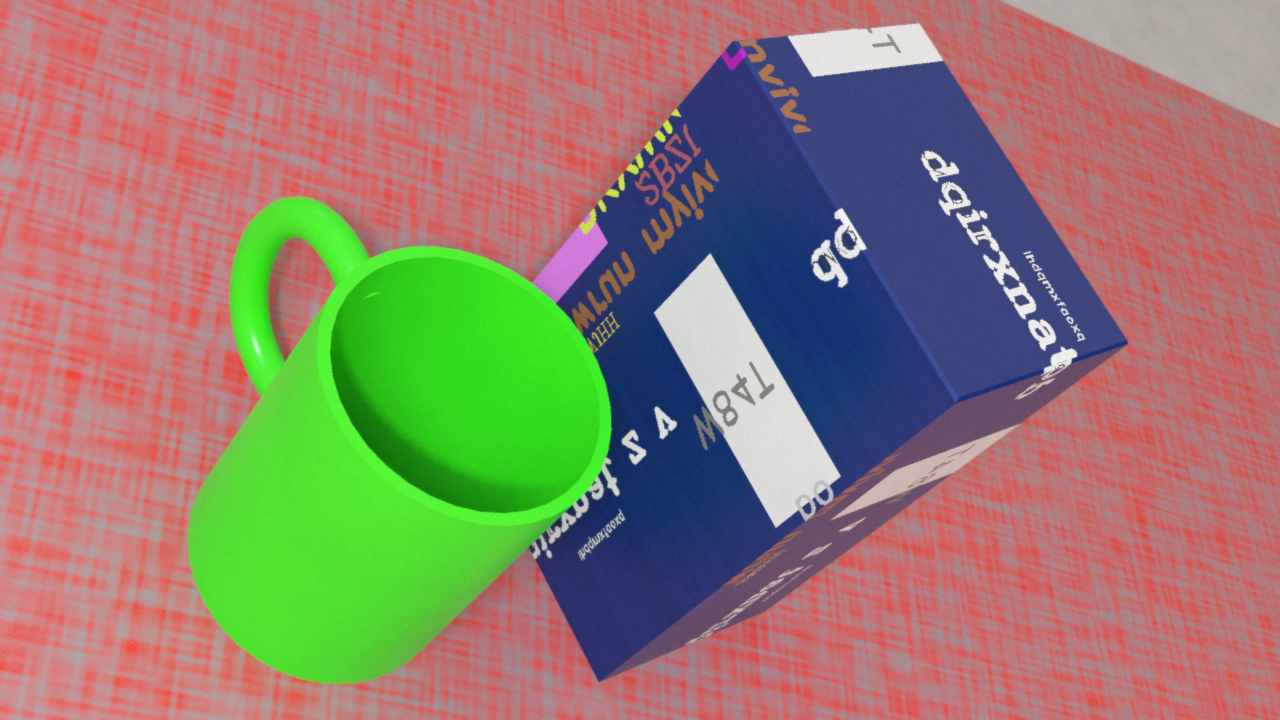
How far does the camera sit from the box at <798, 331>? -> 379 millimeters
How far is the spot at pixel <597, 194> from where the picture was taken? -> 563 millimeters
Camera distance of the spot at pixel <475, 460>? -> 436 millimeters
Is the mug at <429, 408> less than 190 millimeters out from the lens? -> no
